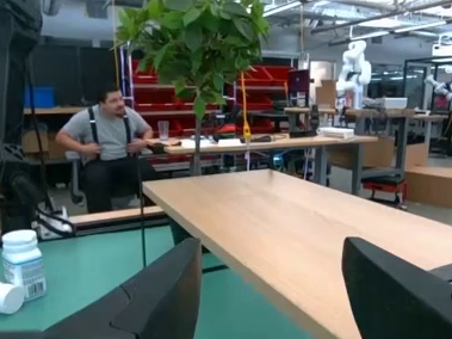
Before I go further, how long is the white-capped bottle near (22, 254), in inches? About 3.5 inches.
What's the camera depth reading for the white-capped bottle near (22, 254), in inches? About 18.7 inches.
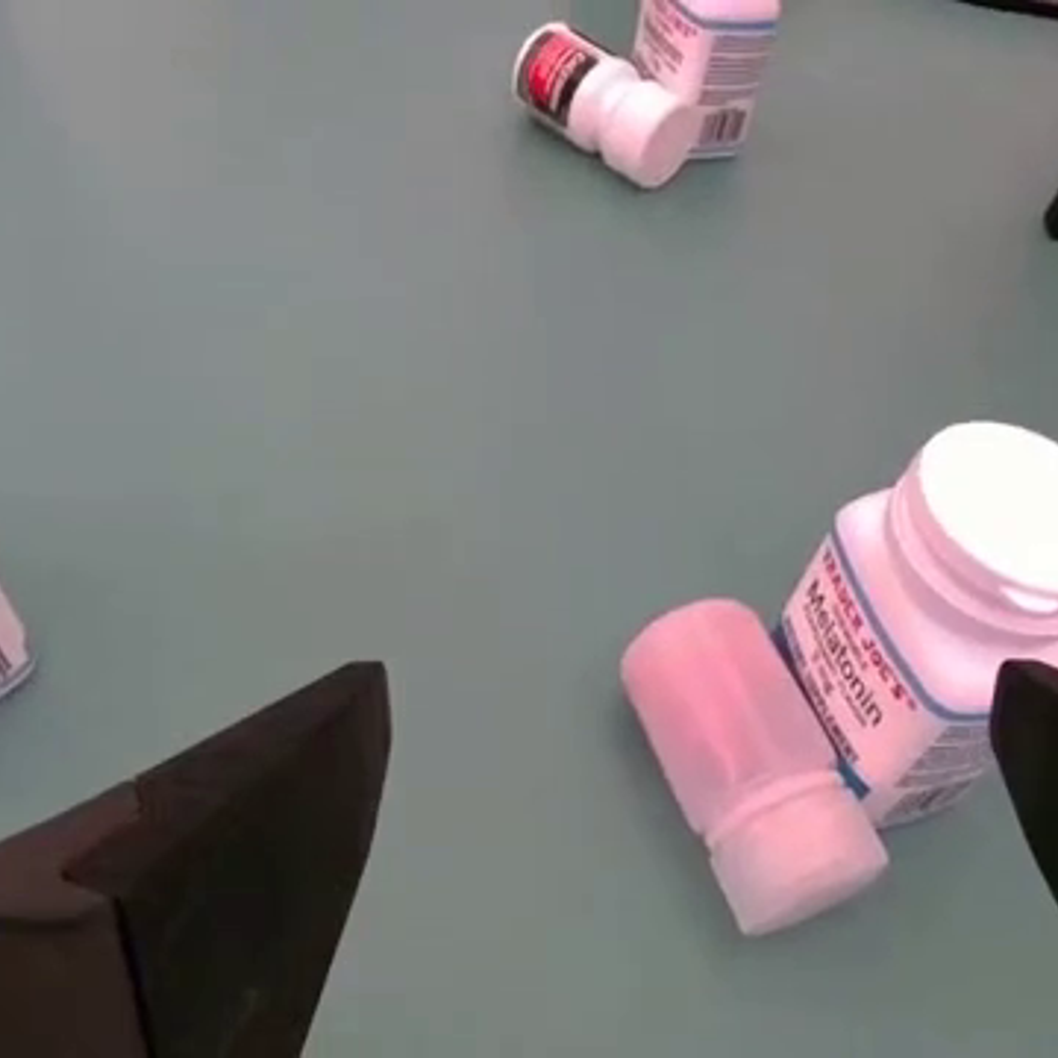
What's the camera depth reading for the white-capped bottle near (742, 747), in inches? About 7.3 inches.
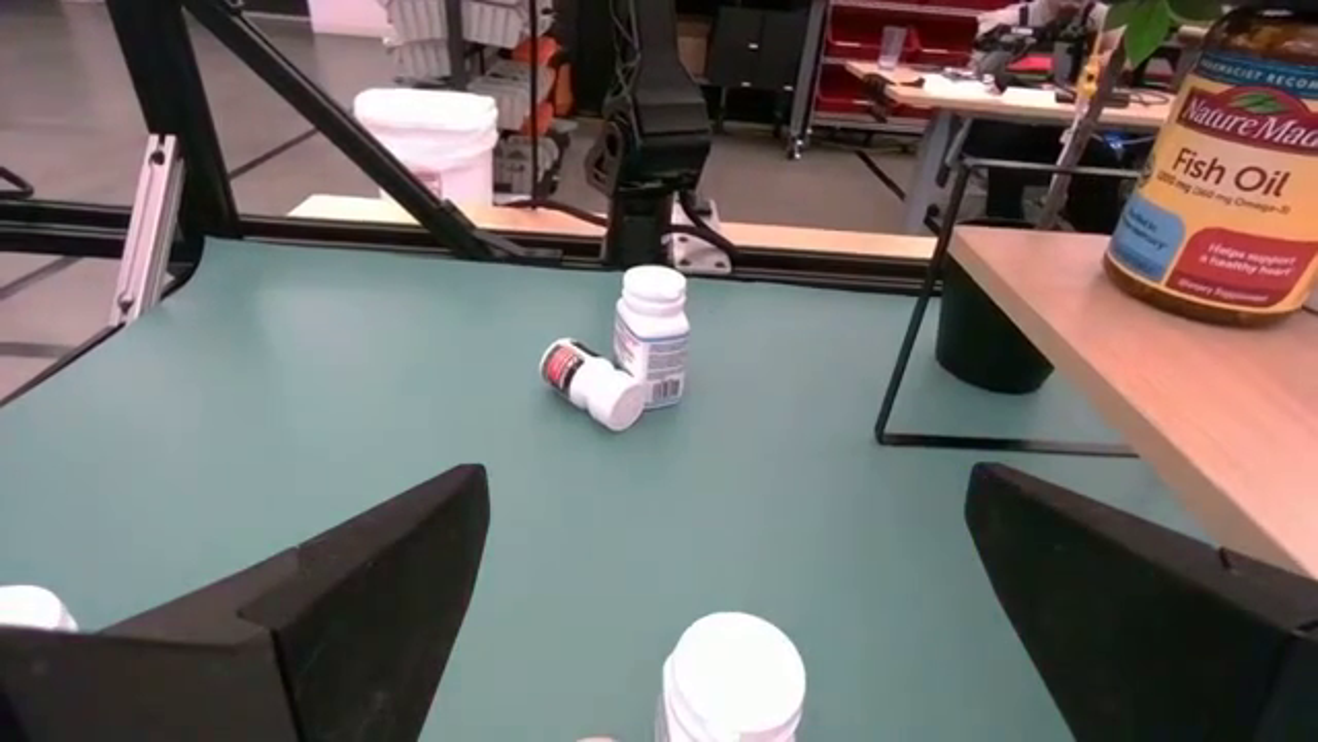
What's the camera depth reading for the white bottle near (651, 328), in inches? About 15.9 inches.
